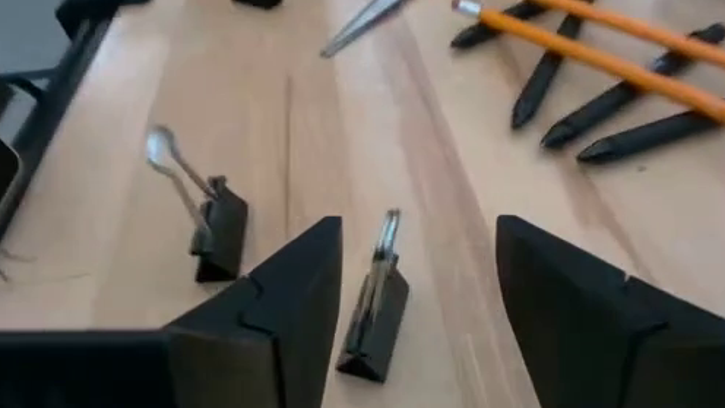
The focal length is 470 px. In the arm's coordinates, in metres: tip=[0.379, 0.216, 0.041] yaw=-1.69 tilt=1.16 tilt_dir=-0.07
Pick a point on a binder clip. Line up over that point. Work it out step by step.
Binder clip: pixel (364, 357)
Where the gripper would land: (424, 335)
Error right in the image ~ -0.017 m
Error up in the image ~ -0.011 m
Image right, in the arm's axes = (cos(yaw), sin(yaw)) = (cos(-1.69), sin(-1.69)) = (-0.119, -0.993)
Image up, in the arm's axes = (-sin(yaw), cos(yaw)) = (0.993, -0.119)
Move = error right * image right + error up * image up = -0.017 * (-0.119, -0.993) + (-0.011) * (0.993, -0.119) = (-0.009, 0.018) m
Target = tip + move = (0.379, 0.216) + (-0.009, 0.018) = (0.370, 0.234) m
Distance to move = sqrt((-0.009)**2 + 0.018**2) = 0.02012 m
Lined up to begin with (within 0.02 m)? 0.02012 >= 0.02, so no
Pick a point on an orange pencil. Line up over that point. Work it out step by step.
Orange pencil: pixel (718, 108)
Where the gripper would land: (424, 335)
Error right in the image ~ 0.125 m
Error up in the image ~ 0.082 m
Image right, in the arm's axes = (cos(yaw), sin(yaw)) = (cos(-1.69), sin(-1.69)) = (-0.119, -0.993)
Image up, in the arm's axes = (-sin(yaw), cos(yaw)) = (0.993, -0.119)
Move = error right * image right + error up * image up = 0.125 * (-0.119, -0.993) + 0.082 * (0.993, -0.119) = (0.067, -0.134) m
Target = tip + move = (0.379, 0.216) + (0.067, -0.134) = (0.446, 0.082) m
Distance to move = sqrt(0.067**2 + (-0.134)**2) = 0.150 m
Lined up to begin with (within 0.02 m)? 0.150 >= 0.02, so no
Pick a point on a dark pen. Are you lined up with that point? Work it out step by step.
Dark pen: pixel (605, 106)
Where the gripper would land: (424, 335)
Error right in the image ~ 0.086 m
Error up in the image ~ 0.096 m
Image right, in the arm's axes = (cos(yaw), sin(yaw)) = (cos(-1.69), sin(-1.69)) = (-0.119, -0.993)
Image up, in the arm's axes = (-sin(yaw), cos(yaw)) = (0.993, -0.119)
Move = error right * image right + error up * image up = 0.086 * (-0.119, -0.993) + 0.096 * (0.993, -0.119) = (0.085, -0.097) m
Target = tip + move = (0.379, 0.216) + (0.085, -0.097) = (0.464, 0.119) m
Distance to move = sqrt(0.085**2 + (-0.097)**2) = 0.129 m
Lined up (within 0.02 m)? 0.129 >= 0.02, so no
